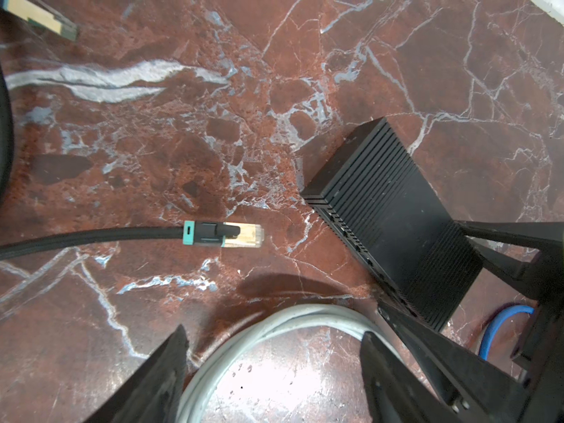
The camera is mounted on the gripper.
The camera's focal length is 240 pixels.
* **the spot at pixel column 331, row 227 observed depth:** 172 millimetres
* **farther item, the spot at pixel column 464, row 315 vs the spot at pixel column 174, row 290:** The spot at pixel column 464, row 315
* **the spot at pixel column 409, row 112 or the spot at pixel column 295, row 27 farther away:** The spot at pixel column 409, row 112
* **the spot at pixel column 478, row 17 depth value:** 214 millimetres
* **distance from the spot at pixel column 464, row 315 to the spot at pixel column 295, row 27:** 271 millimetres
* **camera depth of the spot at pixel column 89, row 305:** 129 millimetres
